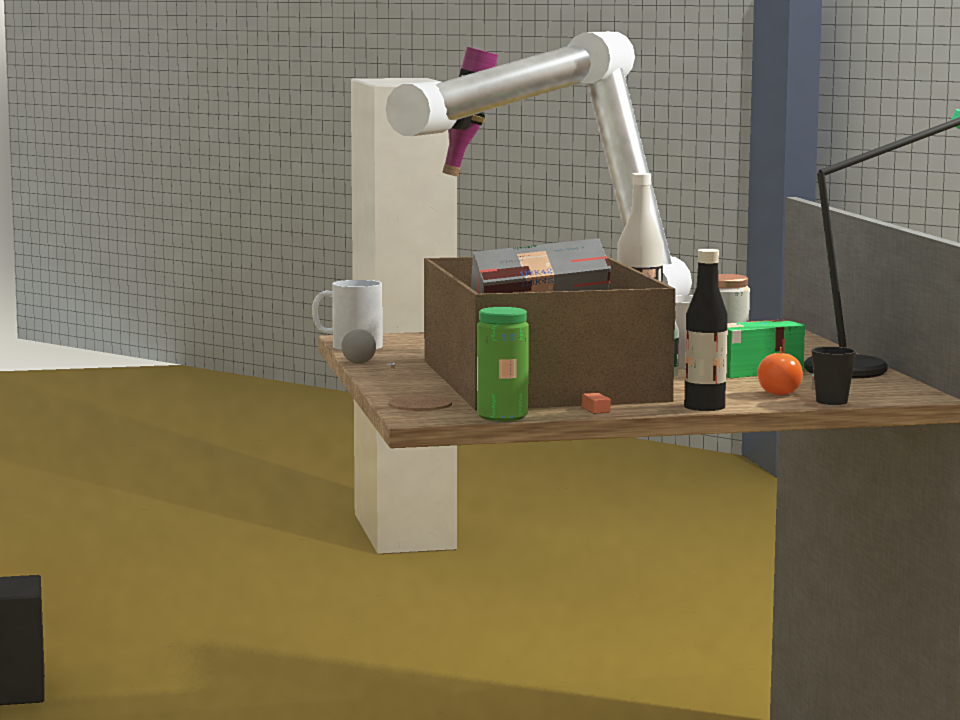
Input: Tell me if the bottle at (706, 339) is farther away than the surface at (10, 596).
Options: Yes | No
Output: No
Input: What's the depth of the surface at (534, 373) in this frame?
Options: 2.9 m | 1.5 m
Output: 2.9 m
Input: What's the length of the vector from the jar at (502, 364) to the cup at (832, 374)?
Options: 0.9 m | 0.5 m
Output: 0.5 m
